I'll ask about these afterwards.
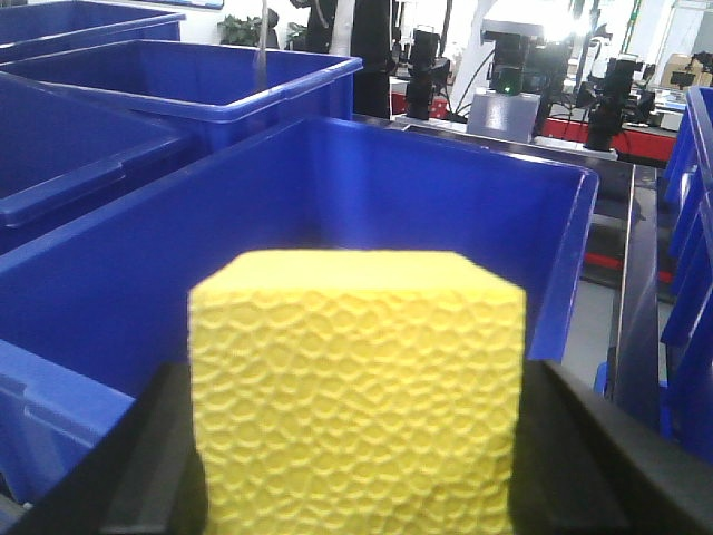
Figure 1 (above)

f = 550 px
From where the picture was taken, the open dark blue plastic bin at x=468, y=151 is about 24.4 inches away.
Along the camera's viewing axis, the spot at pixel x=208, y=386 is 3.3 inches out.
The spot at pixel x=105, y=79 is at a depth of 36.4 inches.
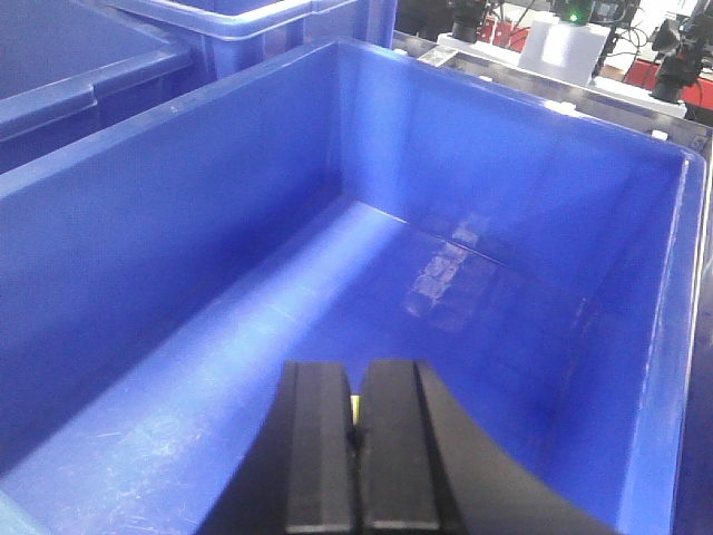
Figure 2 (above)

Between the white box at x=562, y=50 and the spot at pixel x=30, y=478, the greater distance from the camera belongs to the white box at x=562, y=50.
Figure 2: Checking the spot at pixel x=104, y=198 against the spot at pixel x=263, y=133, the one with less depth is the spot at pixel x=104, y=198.
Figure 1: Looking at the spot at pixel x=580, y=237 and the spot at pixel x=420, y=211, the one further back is the spot at pixel x=420, y=211.
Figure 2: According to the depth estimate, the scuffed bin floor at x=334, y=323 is 19.0 inches from the camera.
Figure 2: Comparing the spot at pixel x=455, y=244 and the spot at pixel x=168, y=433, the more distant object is the spot at pixel x=455, y=244.
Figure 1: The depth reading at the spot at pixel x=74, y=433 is 9.8 inches.
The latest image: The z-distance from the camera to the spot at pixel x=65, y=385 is 15.0 inches.
